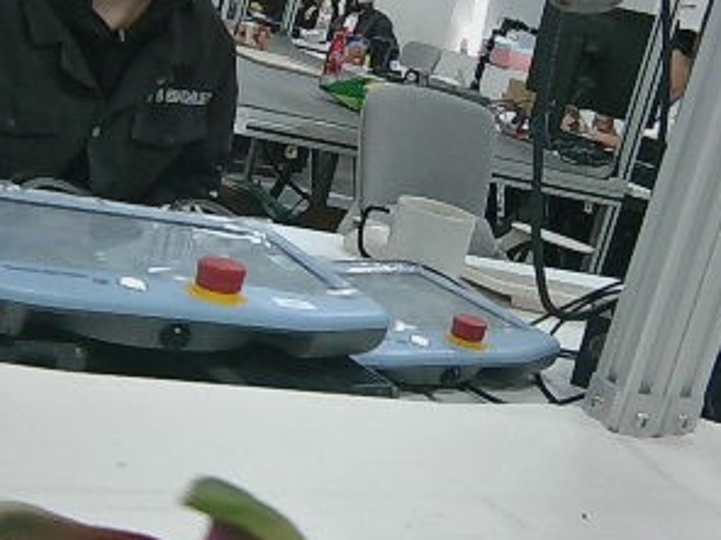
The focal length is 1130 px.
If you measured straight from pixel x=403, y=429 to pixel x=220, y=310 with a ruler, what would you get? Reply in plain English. Around 12.7 cm.
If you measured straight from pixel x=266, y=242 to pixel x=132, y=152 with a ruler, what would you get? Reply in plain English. Around 49.2 cm.
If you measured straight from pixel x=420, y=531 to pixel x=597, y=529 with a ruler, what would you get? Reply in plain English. Around 9.8 cm.
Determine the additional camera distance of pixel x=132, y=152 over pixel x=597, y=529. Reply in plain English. About 74.9 cm further away.
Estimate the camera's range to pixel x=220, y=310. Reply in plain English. Roughly 63.2 cm from the viewpoint.
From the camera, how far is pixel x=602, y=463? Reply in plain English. Around 60.5 cm.
